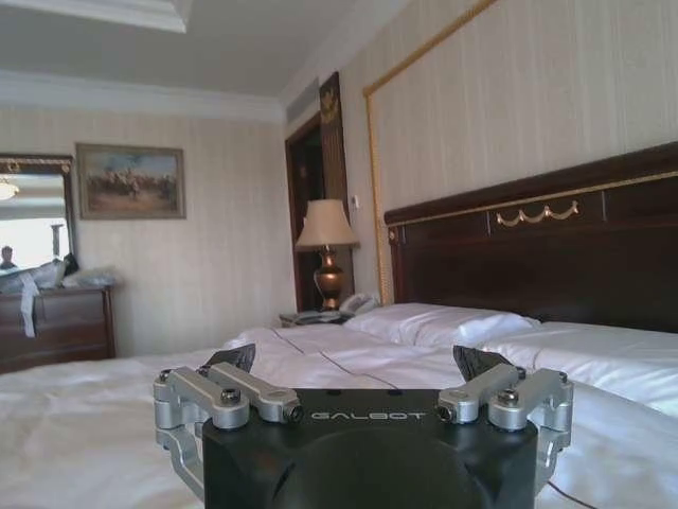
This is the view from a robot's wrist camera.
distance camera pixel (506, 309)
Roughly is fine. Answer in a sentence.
The depth of pixel (506, 309) is 169 centimeters.
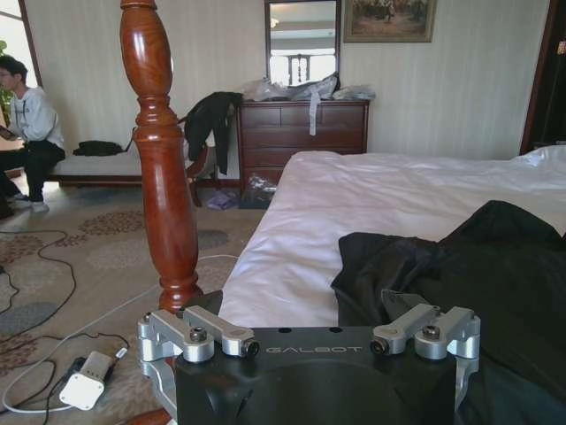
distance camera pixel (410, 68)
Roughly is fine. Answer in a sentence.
The depth of pixel (410, 68) is 330 centimeters.
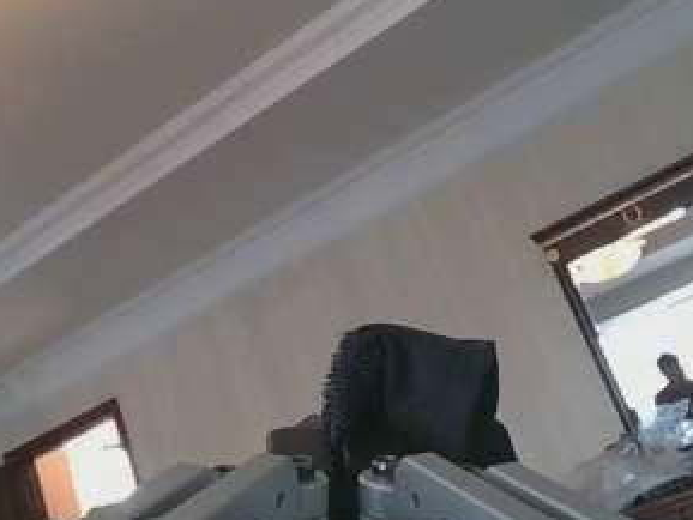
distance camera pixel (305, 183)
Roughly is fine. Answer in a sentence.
The depth of pixel (305, 183) is 404 centimeters.
